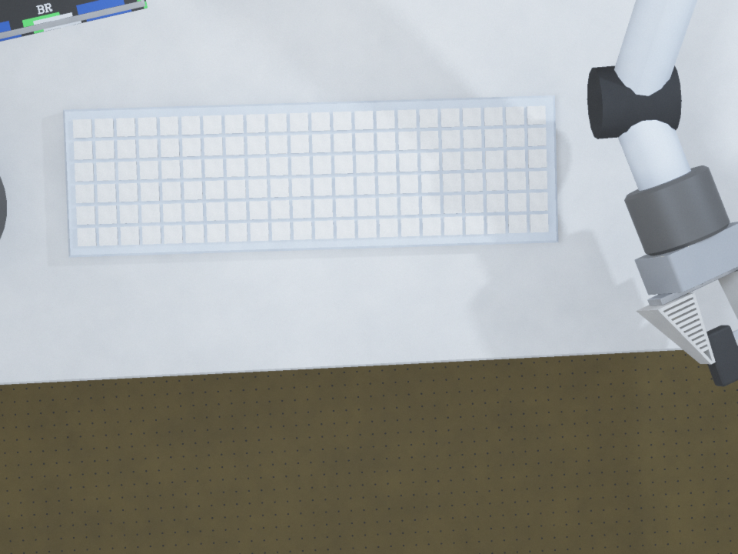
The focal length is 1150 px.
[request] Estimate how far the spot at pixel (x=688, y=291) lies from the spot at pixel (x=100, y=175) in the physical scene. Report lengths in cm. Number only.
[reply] 51.0
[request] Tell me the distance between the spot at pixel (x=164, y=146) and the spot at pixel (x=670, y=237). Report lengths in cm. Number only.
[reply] 43.8
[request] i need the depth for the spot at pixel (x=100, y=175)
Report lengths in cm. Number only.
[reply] 101.3
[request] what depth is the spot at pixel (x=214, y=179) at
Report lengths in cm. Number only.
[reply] 101.8
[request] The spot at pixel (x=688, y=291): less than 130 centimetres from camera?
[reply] Yes
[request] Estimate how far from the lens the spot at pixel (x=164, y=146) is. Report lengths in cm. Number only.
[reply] 101.3
